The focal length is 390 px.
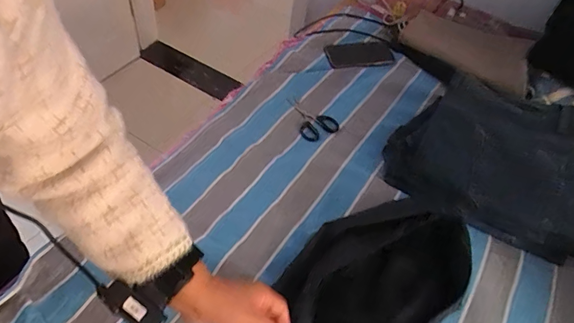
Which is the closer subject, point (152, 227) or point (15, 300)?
point (152, 227)

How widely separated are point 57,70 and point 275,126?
0.47 metres

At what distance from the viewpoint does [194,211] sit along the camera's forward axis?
0.59 m

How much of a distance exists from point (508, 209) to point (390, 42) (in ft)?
1.62

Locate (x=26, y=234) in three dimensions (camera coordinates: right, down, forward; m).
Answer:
(-0.439, 0.124, 0.656)

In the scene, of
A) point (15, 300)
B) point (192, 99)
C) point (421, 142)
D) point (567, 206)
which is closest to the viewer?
point (15, 300)

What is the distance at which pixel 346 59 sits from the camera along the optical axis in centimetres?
89.1

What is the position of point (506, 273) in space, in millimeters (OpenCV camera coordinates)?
(339, 173, 601)

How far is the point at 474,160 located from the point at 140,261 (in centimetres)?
52.6

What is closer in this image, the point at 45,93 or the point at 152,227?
the point at 45,93

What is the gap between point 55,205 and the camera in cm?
39.1

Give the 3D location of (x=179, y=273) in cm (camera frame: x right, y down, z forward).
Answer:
(-11.6, 12.0, 41.8)

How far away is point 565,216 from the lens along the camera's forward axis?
1.927ft

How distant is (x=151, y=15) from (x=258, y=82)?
4.067ft

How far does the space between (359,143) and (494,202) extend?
0.25 meters

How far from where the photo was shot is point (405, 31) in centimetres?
103.2

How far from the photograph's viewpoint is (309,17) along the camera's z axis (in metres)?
1.37

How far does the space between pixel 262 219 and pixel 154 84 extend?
1410mm

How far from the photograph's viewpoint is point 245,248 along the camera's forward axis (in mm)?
583

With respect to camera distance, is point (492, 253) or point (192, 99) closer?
point (492, 253)

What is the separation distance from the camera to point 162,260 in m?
0.41

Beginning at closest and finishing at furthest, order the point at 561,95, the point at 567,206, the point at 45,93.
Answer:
the point at 45,93 → the point at 567,206 → the point at 561,95

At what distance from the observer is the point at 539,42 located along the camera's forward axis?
914 mm
